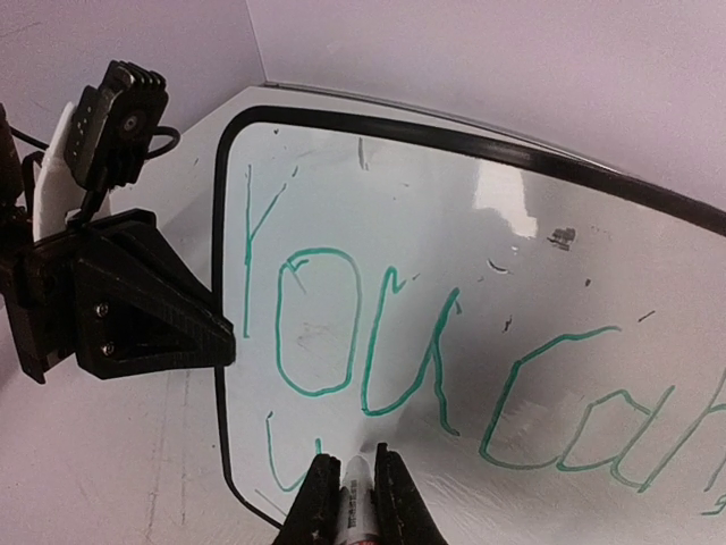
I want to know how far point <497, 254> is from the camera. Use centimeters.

approx. 9.6 centimeters

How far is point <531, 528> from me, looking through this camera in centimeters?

approx. 11.1 centimeters

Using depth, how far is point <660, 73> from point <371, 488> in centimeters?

approx. 45.7 centimeters

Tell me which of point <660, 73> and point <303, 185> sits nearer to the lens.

point <303, 185>

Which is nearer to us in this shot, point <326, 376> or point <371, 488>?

point <371, 488>

